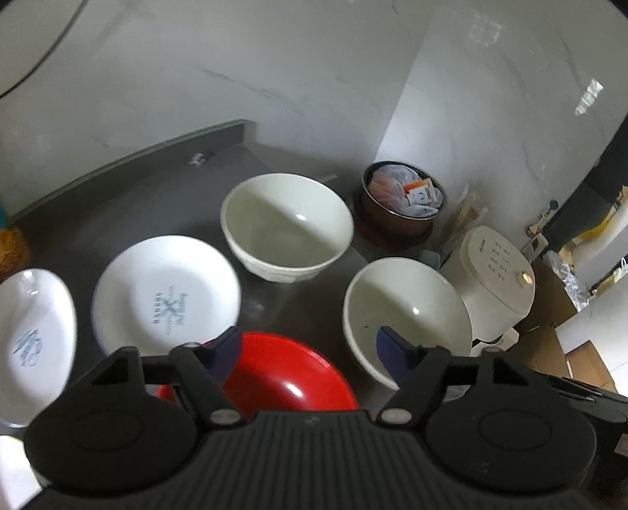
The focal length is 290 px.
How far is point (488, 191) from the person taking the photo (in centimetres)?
72.5

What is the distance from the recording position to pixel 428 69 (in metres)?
0.668

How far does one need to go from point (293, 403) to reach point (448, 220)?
70.0 centimetres

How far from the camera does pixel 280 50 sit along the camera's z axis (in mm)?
431

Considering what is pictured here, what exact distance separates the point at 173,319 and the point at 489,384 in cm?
31.8

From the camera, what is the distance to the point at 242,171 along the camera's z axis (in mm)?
485

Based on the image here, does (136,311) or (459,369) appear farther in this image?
(136,311)

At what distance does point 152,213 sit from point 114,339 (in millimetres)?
210

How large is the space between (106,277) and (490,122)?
0.898 meters

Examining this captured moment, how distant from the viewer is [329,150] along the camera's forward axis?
0.778 metres

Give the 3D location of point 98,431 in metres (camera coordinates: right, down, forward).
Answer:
(-0.047, 0.038, 0.044)

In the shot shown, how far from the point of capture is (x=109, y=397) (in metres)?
0.057

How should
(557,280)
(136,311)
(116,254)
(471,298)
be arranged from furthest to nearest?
(557,280) > (471,298) > (116,254) > (136,311)

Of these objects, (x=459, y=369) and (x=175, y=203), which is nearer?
(x=459, y=369)

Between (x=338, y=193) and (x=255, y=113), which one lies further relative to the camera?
(x=338, y=193)

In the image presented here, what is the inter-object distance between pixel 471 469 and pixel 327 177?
2.923 feet

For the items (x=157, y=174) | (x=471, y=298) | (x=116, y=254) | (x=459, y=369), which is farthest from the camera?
(x=471, y=298)

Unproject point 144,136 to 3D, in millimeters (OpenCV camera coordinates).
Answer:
(-269, -204, 388)

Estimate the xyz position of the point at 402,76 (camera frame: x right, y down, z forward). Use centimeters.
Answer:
(27.5, -55.3, 71.2)

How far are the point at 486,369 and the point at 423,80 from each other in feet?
2.936

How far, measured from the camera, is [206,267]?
338mm

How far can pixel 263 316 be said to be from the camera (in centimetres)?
34.3

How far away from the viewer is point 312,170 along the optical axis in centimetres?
80.2
